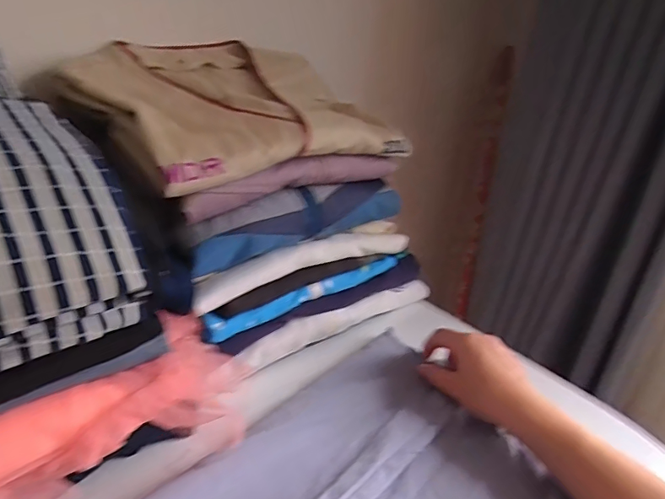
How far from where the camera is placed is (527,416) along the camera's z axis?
401mm

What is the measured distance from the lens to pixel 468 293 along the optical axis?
1.058 metres

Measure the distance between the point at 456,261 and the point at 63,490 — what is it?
88.9 cm

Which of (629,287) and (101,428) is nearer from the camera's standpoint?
(101,428)

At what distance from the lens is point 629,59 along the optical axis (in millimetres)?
712

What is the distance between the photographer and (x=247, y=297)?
0.447 m

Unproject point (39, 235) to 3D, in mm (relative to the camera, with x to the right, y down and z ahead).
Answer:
(-143, -7, 234)

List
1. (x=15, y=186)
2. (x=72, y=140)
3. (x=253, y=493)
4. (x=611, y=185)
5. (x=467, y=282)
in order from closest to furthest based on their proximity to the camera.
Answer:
(x=15, y=186)
(x=72, y=140)
(x=253, y=493)
(x=611, y=185)
(x=467, y=282)

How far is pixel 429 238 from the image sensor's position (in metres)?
1.117

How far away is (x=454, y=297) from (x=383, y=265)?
0.538 m

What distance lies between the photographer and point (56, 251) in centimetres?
23.5

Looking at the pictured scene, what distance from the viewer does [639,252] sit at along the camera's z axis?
2.579 ft

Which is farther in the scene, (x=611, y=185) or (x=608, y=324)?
(x=608, y=324)

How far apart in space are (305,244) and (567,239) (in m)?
0.586

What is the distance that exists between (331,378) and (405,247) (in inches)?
7.93

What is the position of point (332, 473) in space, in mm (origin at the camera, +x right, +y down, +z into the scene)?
(0, 175, 374)

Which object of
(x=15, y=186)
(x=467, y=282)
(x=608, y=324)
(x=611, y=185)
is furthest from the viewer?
(x=467, y=282)

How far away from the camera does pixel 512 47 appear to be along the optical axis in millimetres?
929

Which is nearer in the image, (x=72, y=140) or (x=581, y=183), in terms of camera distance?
(x=72, y=140)

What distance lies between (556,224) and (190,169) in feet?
2.370

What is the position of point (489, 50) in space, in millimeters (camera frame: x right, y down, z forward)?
(323, -412, 989)

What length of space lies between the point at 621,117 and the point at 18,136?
77.3cm

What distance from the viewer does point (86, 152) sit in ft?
0.929
